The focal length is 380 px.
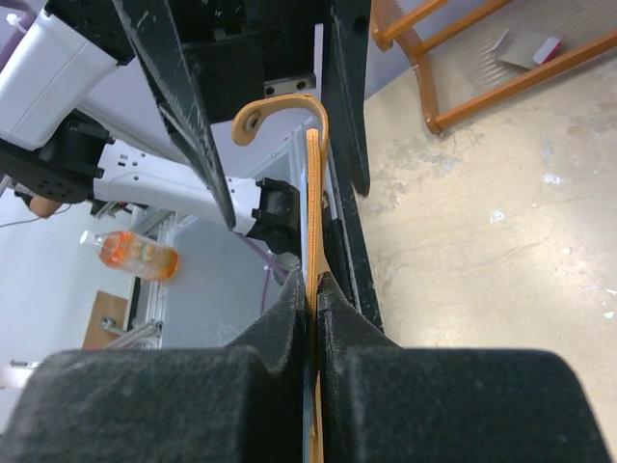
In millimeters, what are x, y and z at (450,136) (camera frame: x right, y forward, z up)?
(193, 537, 142)

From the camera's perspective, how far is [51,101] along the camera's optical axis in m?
0.33

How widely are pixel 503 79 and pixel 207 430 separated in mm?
591

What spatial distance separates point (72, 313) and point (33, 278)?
331 millimetres

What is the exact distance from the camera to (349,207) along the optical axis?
0.62 meters

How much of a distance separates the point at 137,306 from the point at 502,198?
3.00 m

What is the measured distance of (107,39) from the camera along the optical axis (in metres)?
0.27

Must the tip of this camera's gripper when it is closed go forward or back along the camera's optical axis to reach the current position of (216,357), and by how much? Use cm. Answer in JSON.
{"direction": "back", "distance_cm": 11.6}

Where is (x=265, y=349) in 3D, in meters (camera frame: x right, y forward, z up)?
(-0.010, 0.074, -0.022)

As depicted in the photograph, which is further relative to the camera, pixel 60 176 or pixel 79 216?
pixel 79 216

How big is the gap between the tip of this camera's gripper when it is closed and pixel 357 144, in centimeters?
7.8

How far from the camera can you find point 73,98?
332 mm

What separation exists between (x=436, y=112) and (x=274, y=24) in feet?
1.37

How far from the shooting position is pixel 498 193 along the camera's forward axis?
457 millimetres

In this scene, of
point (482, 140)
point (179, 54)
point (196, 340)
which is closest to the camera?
point (179, 54)

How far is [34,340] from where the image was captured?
2320mm

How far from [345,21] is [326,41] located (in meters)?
0.02

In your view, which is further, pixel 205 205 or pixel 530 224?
pixel 205 205

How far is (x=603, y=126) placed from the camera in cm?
40.5

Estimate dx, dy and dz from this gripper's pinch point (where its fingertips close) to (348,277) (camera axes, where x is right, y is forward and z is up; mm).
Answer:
(51, 414, -45)

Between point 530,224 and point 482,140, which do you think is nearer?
point 530,224

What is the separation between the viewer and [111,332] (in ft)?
8.87

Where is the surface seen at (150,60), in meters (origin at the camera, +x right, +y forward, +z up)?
(-0.071, 0.162, 0.076)

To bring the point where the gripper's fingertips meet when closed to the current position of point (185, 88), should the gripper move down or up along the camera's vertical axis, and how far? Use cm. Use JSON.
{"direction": "up", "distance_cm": 8.2}

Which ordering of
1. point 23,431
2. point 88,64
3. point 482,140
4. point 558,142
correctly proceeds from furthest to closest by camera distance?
point 482,140 > point 558,142 > point 88,64 > point 23,431

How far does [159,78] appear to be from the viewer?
0.542ft

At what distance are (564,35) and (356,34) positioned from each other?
44.3 centimetres
